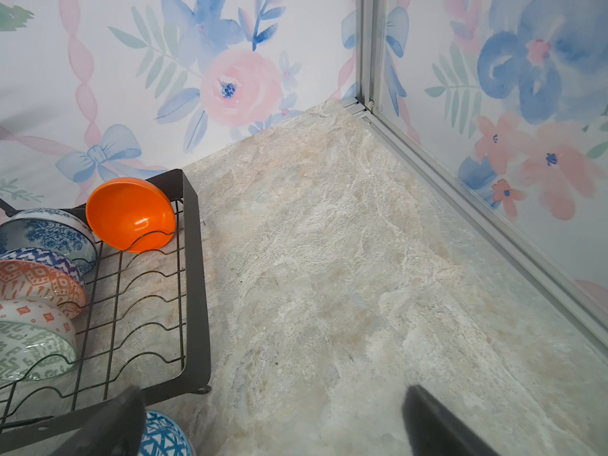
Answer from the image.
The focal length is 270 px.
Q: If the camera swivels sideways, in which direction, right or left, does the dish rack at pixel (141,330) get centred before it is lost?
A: left
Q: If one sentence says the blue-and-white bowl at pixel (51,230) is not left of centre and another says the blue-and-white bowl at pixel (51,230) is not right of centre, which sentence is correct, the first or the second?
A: the second
